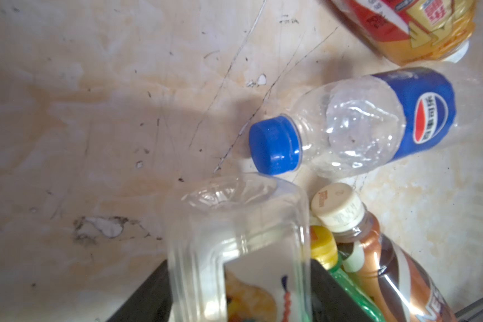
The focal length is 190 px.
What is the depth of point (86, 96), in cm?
8.6
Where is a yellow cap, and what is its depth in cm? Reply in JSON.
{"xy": [324, 250], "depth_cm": 12.0}
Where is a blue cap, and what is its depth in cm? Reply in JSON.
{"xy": [274, 139], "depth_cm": 9.6}
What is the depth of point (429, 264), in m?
0.245
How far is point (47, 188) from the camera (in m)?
0.083
